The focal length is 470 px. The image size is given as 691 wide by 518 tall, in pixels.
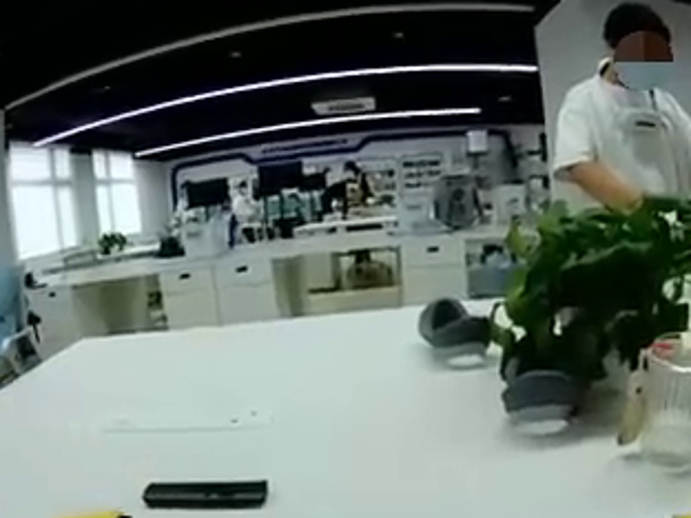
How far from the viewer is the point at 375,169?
4.80 m

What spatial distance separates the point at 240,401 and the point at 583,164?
1091mm

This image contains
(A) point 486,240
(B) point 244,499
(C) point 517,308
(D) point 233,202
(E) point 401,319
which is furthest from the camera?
(D) point 233,202

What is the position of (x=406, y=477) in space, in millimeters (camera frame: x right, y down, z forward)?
(64, 240, 473)

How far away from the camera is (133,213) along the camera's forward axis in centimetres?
530.5

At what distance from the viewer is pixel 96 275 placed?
2799 mm

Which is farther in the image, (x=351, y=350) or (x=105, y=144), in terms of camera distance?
(x=105, y=144)

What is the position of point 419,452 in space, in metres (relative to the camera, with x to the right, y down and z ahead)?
(0.086, 0.232, 0.521)

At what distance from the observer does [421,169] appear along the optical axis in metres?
4.54

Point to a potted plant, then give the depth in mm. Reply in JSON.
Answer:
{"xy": [605, 304], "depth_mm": 524}

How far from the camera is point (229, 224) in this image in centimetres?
299.5

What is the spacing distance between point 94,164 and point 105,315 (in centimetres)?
271.2

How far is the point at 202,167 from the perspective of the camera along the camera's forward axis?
17.064 feet

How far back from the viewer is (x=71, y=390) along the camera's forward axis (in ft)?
2.78

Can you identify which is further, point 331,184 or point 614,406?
point 331,184

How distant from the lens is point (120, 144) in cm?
510.8

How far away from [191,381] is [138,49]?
3.16 metres

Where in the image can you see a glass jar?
(676, 399)

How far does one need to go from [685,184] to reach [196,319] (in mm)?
2486
